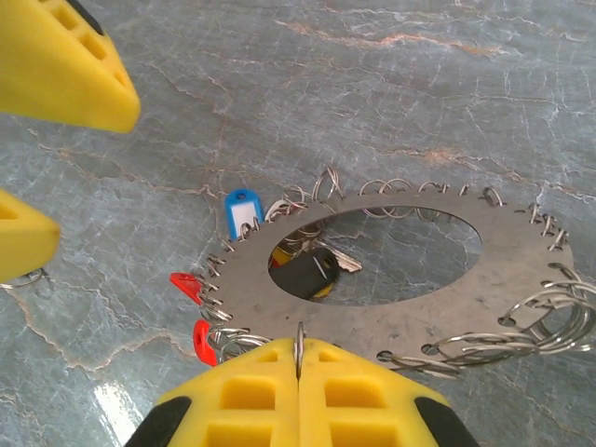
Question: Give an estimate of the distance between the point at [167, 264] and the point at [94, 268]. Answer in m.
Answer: About 0.048 m

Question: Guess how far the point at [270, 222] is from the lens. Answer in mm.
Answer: About 198 mm

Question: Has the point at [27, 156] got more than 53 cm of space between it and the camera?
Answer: Nope

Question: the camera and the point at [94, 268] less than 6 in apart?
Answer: Nope

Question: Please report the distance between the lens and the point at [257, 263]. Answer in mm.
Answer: About 155 mm

